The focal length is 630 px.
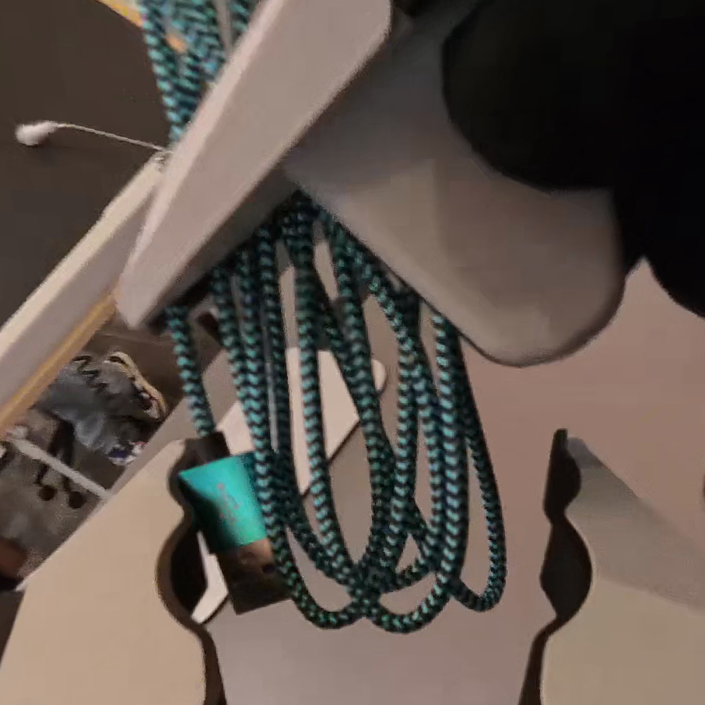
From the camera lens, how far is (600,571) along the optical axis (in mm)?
85

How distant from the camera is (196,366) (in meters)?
0.116

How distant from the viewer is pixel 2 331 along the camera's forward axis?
330 millimetres

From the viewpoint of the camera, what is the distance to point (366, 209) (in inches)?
3.72

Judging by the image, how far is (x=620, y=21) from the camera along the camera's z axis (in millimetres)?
73

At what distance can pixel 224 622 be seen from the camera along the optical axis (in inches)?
13.99

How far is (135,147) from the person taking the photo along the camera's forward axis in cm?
39.2
